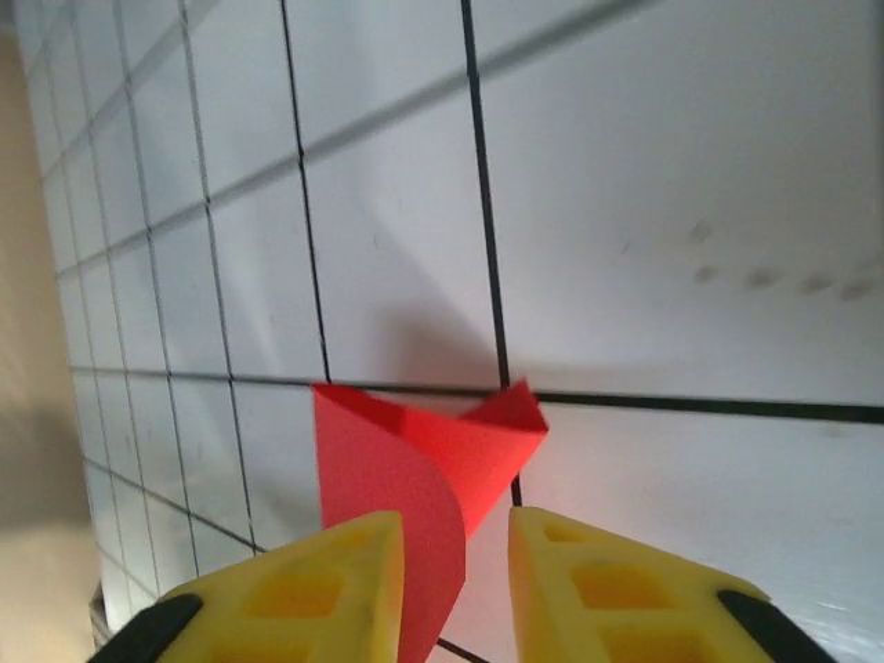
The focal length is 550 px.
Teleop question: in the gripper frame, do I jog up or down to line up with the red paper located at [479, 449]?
down
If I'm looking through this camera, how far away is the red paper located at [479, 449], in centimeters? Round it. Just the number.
15
